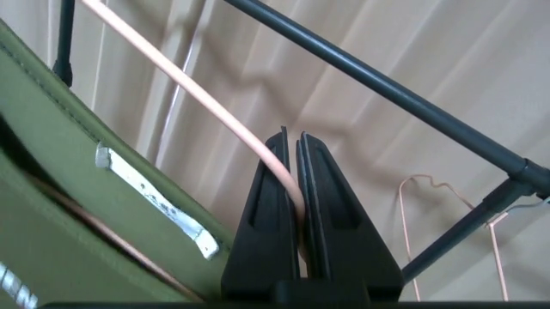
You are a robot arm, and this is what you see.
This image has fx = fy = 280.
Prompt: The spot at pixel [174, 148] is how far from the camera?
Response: ~28.5 in.

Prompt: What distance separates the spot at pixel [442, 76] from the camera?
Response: ~18.3 in.

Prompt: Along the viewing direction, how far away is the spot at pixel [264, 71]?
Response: ~21.8 in.

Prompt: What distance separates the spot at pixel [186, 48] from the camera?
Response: ~22.9 in.

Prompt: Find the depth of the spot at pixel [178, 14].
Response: ~21.8 in.

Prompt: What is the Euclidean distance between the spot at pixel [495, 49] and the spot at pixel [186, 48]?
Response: ~21.7 in.

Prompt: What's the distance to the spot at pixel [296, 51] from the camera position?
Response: ~20.5 in.

